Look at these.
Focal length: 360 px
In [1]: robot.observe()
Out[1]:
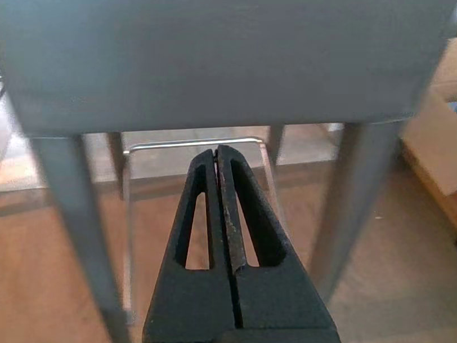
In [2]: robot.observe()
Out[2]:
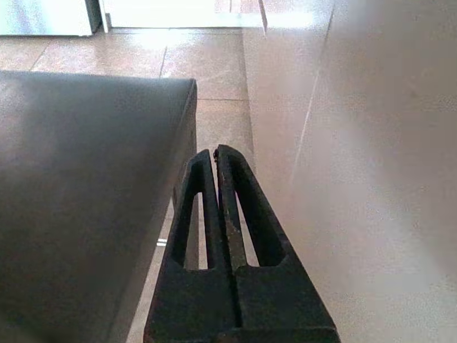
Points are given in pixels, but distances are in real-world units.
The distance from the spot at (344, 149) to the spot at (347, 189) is 3.5 cm.
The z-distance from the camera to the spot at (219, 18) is 179.6 cm.
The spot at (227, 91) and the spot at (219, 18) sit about 55.0 cm from each other.
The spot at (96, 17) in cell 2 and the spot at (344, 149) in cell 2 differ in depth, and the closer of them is the spot at (344, 149) in cell 2.
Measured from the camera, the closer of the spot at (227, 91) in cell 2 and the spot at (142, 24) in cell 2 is the spot at (227, 91) in cell 2.
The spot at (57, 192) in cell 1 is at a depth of 35.6 cm.
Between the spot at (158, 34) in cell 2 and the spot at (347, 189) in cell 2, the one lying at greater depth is the spot at (158, 34) in cell 2.
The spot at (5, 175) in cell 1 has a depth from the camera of 97.5 cm.
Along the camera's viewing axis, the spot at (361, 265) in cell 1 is 85.1 cm out.
